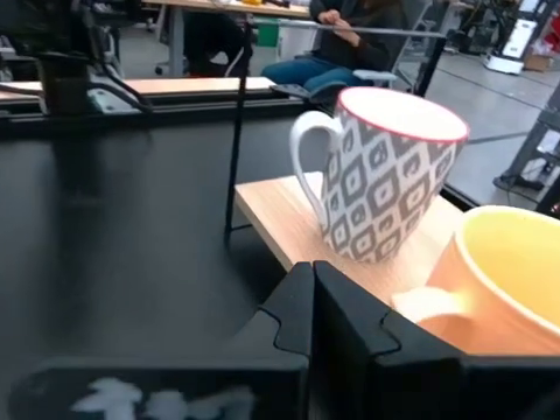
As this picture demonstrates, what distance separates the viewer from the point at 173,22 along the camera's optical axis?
71.80 inches

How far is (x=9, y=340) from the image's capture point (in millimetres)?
226

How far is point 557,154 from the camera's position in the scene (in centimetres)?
203.4

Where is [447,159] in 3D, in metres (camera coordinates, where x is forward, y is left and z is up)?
(0.221, -0.097, 0.029)

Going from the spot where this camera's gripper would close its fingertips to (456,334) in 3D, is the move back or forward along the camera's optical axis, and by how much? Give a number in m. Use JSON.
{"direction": "forward", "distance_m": 0.043}

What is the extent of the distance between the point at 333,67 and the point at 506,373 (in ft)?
6.704

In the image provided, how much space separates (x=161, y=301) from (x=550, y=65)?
4786mm

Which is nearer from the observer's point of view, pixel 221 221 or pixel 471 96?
pixel 221 221

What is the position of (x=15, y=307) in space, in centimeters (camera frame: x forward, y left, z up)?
(24.4, 17.3, -6.4)

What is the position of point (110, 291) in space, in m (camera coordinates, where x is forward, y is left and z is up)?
(0.269, 0.122, -0.058)

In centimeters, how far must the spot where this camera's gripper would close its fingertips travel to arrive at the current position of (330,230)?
16.4

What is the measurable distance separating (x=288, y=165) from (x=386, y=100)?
22.5 centimetres

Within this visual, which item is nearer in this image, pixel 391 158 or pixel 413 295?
pixel 413 295

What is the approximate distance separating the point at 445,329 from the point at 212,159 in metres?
0.344

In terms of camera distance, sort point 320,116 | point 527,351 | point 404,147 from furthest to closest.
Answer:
point 320,116
point 404,147
point 527,351

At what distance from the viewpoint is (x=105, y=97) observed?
0.458 m

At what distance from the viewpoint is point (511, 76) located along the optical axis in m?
3.882

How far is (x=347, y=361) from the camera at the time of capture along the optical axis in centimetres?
7.2

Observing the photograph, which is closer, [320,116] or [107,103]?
[320,116]

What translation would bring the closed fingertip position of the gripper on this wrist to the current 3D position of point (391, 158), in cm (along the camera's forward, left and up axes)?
(10.7, -5.4, 4.9)

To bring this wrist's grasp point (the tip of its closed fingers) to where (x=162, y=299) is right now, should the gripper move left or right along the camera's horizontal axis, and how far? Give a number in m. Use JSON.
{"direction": "left", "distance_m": 0.094}

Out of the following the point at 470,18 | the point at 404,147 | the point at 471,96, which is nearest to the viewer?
the point at 404,147

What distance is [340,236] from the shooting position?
266mm

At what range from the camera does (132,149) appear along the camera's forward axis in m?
0.429

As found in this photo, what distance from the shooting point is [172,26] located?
1.849 m

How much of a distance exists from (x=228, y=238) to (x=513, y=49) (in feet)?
14.928

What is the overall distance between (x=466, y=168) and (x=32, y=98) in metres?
2.262
